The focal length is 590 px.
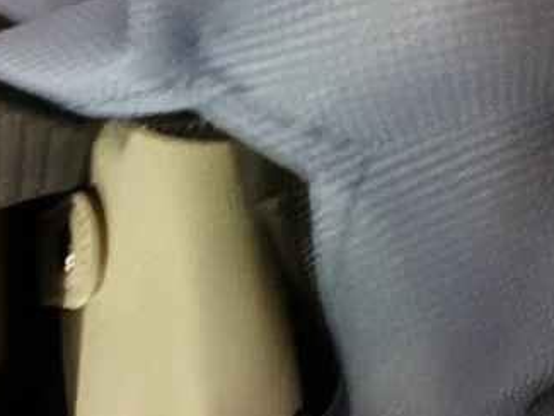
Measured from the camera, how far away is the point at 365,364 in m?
0.080

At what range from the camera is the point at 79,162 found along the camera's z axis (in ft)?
0.302

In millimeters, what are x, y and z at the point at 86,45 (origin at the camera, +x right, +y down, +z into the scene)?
(-23, -21, 68)

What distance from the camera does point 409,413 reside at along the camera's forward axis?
0.261 ft

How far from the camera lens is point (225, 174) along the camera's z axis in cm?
8.0

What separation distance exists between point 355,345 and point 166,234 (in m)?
0.032

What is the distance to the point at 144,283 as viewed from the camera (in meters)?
0.087

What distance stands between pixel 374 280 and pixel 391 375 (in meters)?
0.015

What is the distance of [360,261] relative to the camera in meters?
0.075

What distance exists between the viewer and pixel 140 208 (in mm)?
85

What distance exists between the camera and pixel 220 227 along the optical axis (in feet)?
0.268

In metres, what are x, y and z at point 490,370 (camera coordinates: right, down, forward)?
(0.030, 0.022, 0.075)

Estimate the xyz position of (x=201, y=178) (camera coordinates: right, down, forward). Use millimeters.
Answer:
(-10, -4, 80)

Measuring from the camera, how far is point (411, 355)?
0.077m

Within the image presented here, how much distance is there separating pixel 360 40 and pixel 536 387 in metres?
0.055

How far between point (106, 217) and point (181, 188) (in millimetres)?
16
